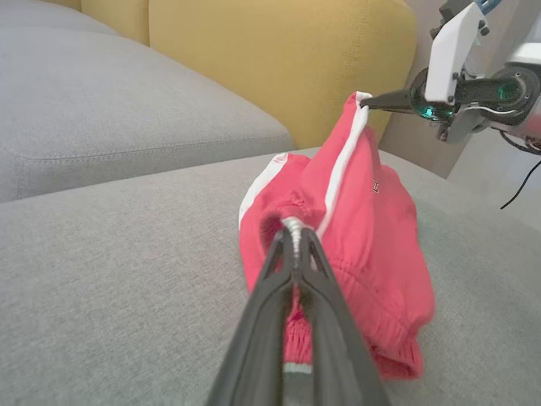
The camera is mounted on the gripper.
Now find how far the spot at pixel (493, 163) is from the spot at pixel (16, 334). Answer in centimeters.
approx. 115 centimeters

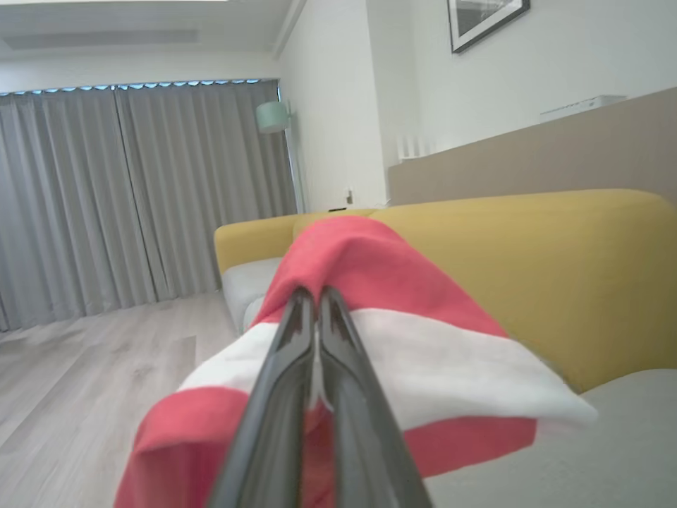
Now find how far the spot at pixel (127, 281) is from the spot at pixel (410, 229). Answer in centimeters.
approx. 284 centimeters

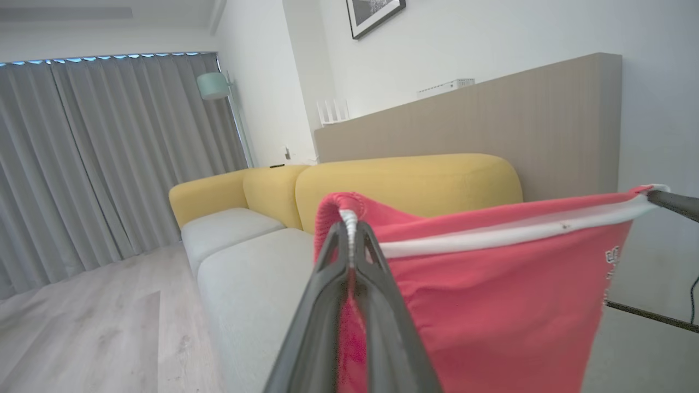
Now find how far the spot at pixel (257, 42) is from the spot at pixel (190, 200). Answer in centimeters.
approx. 143 centimeters

